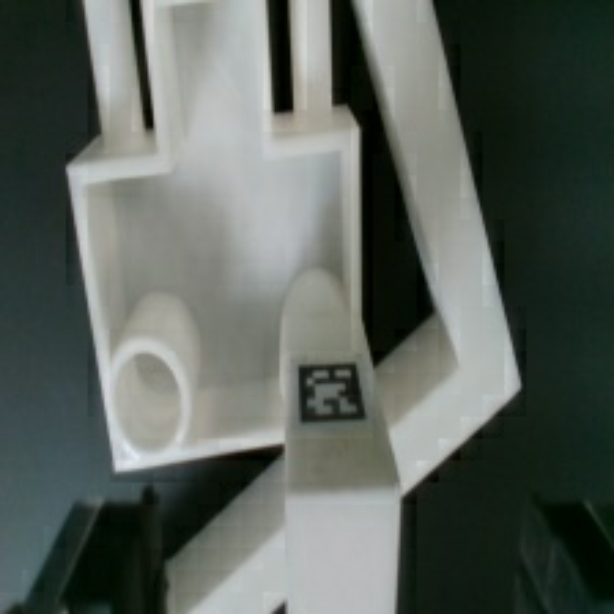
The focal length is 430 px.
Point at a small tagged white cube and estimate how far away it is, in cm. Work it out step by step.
Pixel: (341, 481)
Edges: (286, 483), (398, 483)
Apparent size = 398 - 286 = 112 px
True size ≈ 3.0 cm
Depth = focal length × true size / apparent size = 430 × 3.0 / 112 = 11.5 cm
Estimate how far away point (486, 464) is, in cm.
22.7
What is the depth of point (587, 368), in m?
0.218
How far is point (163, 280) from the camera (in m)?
0.188
